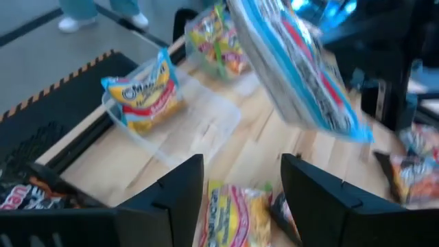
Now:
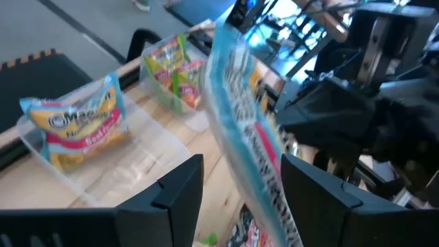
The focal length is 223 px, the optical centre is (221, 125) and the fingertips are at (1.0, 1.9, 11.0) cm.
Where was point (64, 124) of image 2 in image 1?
[134, 95]
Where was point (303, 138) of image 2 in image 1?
[342, 59]
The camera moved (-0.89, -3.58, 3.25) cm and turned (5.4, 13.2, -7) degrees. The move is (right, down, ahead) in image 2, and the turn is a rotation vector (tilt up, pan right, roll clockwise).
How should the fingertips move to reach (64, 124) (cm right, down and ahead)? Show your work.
Match in image 1: (134, 95)
Lens distortion: small
With the camera's turn undone = (134, 95) rotated by (-5.4, -13.2, 7) degrees = (73, 99)
Shift in y = 99 - 124 = -25 px
Pixels from centre = 99 - 125 = -26 px
Depth = (focal length × move down - pixels from centre × move ahead) / shift = (223 × (-3.58) - (-26) × 3.25) / (-25) = (-798.34 - (-84.5)) / (-25) = -713.84 / (-25) = 28.6 cm
Right of the camera ≈ -20.4 cm
Down from the camera ≈ -0.1 cm
Offset = (right, down, depth) - fingertips = (-20.4, -0.1, 28.6) - (1.0, 1.9, 11.0) = (-21.4, -2.0, 17.6) cm
Between the fingers? no
